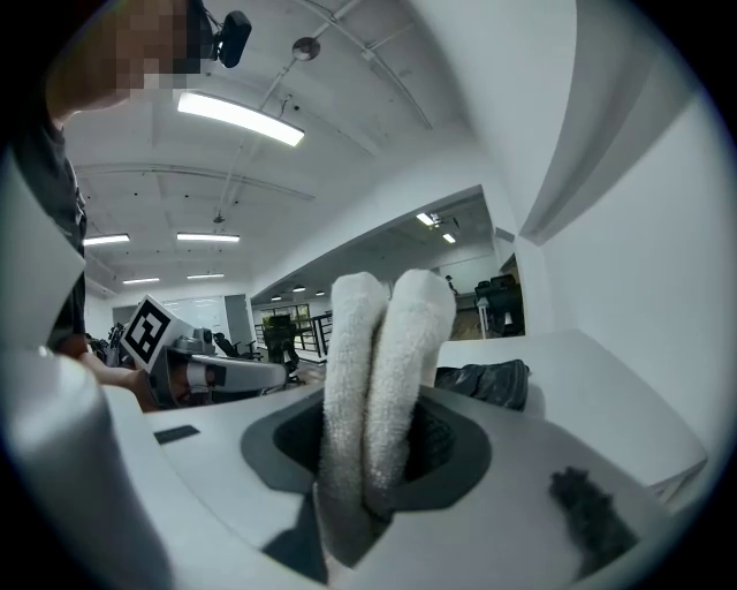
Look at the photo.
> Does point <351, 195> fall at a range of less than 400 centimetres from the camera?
Yes.
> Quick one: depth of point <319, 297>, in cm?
Point <319, 297> lies at roughly 636.9 centimetres from the camera.
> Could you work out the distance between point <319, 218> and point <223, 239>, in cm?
Between point <319, 218> and point <223, 239>, the distance is 198.1 centimetres.
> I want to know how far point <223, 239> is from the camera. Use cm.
The camera sees point <223, 239> at a depth of 269.7 centimetres.
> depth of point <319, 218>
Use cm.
The camera is separated from point <319, 218> by 311.2 centimetres.
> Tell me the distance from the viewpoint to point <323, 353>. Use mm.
In this image, the depth of point <323, 353> is roughly 3712 millimetres.
